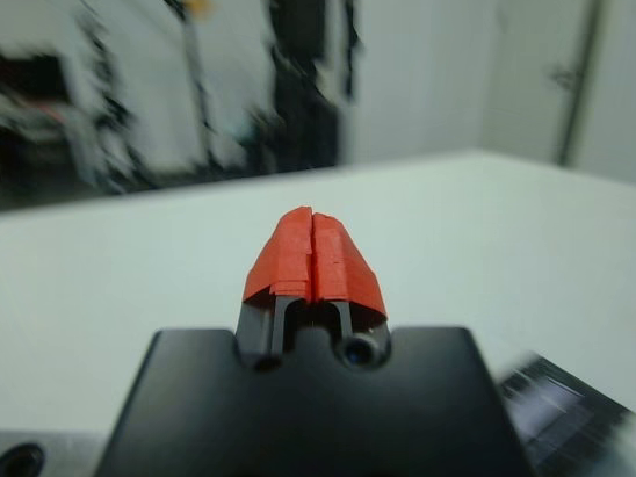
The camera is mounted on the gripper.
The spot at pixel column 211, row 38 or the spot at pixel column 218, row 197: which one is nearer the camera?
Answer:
spot at pixel column 218, row 197
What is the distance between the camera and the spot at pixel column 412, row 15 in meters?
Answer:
2.19
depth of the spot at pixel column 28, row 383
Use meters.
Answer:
0.22
